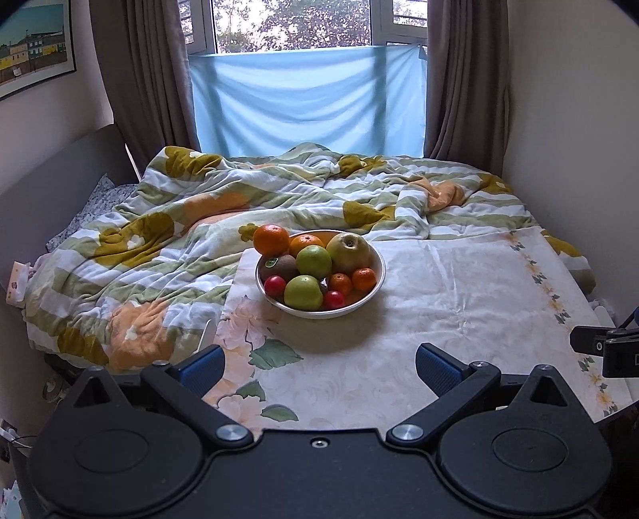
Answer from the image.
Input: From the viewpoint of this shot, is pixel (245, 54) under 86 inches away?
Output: yes
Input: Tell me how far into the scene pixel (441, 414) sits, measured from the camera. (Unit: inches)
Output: around 2.7 inches
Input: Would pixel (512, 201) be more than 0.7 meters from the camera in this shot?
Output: yes
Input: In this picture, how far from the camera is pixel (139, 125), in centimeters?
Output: around 122.0 centimeters
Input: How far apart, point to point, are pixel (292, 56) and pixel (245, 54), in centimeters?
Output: around 24.8 centimeters
